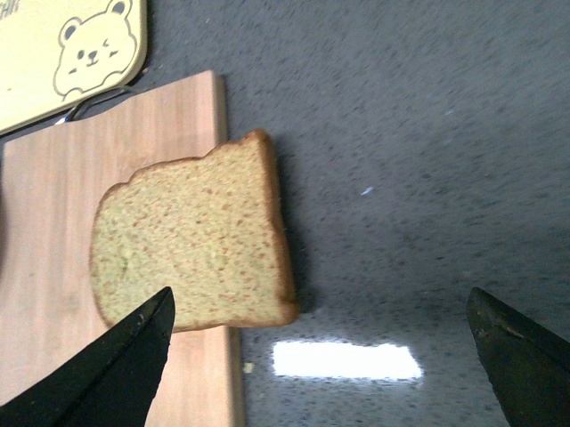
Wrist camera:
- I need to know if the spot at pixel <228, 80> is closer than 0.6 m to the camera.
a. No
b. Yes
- b
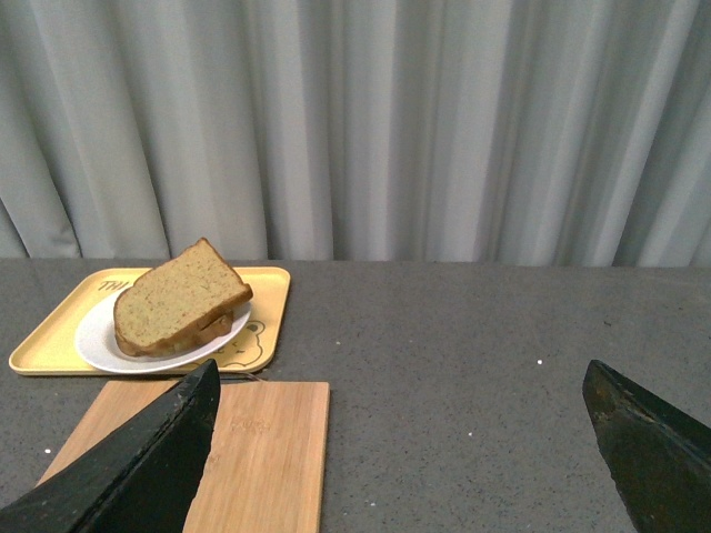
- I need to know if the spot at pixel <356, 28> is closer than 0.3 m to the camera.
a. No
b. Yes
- a
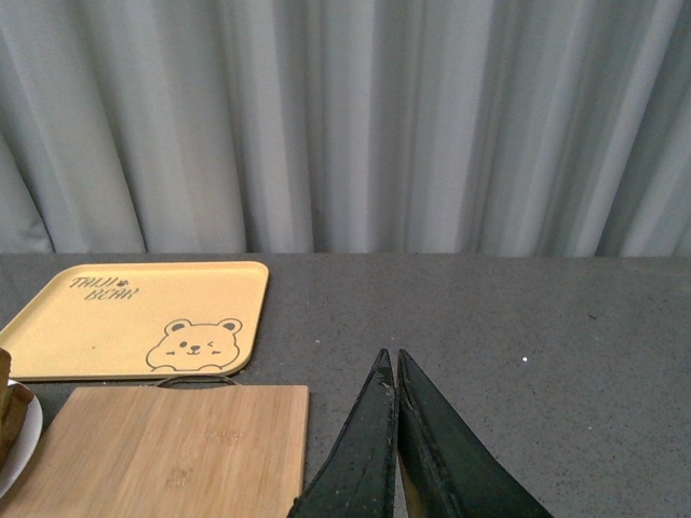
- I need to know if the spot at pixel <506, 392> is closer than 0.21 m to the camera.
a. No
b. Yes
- a
